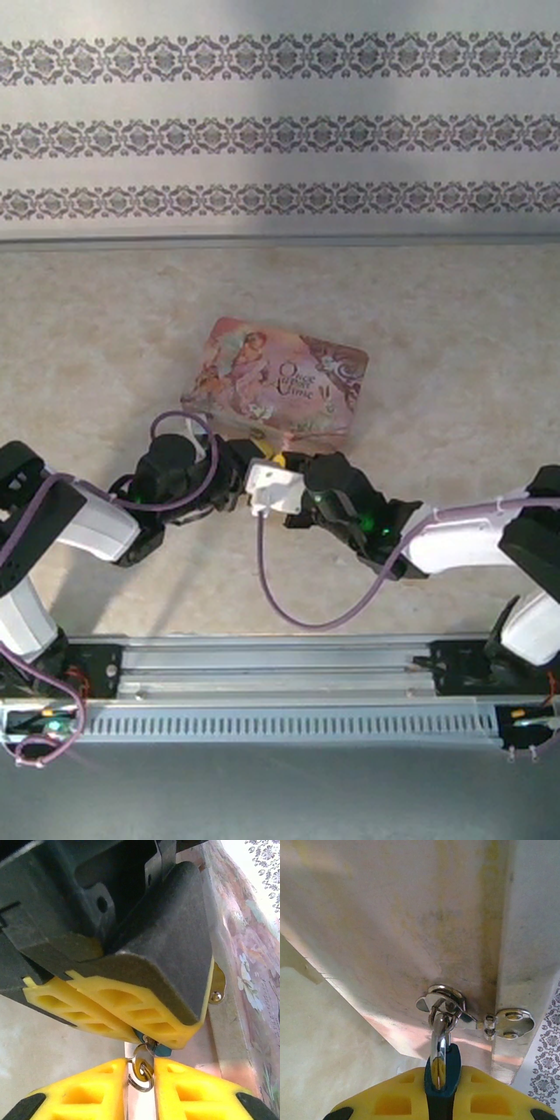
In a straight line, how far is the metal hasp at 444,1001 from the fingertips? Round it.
approx 4 centimetres
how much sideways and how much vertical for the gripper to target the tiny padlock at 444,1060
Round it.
Move 0 centimetres right and 2 centimetres up.
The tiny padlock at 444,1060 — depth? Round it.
Around 7 centimetres.
